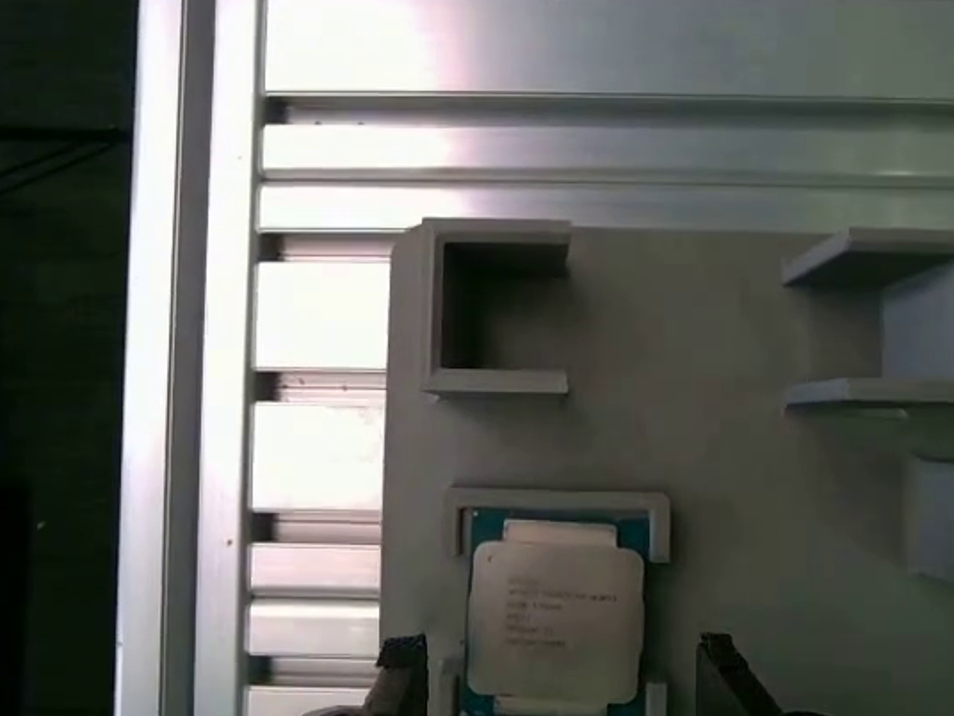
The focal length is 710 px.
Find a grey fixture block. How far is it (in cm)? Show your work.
Pixel: (926, 280)
Edge pixels: (889, 230), (891, 404)
Span in the image = sqrt((891 - 889)**2 + (404 - 230)**2) = 174 px
True span ~ 3.9 cm
Distance from the camera = focal length * true span / span in the image = 710 * 3.9 / 174 = 15.9 cm
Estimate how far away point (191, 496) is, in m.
0.20
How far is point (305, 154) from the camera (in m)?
0.20
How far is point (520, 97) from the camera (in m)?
0.20
